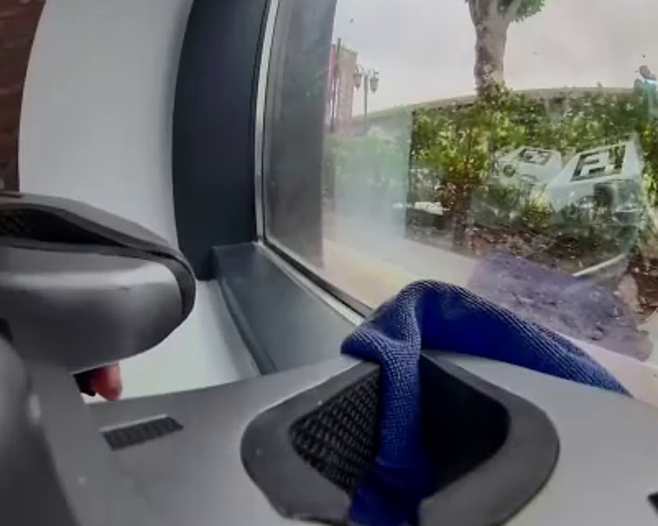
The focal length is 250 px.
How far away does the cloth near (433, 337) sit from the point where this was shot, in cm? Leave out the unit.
10.0
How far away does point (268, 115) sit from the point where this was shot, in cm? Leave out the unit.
36.2
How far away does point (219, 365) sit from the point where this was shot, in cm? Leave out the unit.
24.0
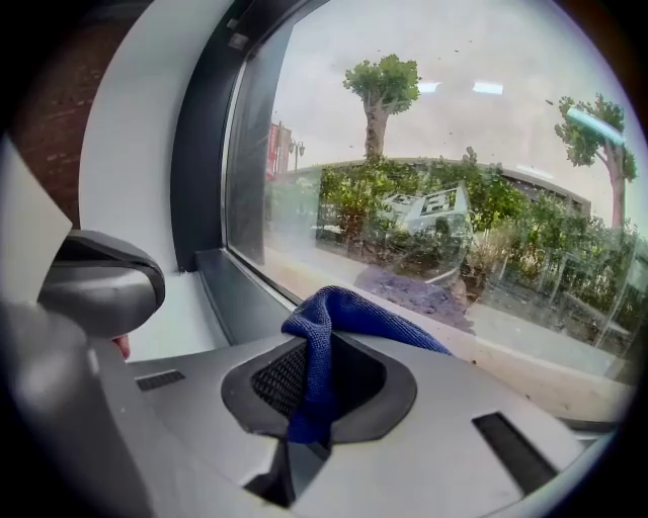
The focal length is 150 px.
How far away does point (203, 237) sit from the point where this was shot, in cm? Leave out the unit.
31.8
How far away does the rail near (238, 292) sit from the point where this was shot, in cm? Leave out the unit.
20.1
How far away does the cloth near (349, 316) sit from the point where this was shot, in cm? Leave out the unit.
10.1
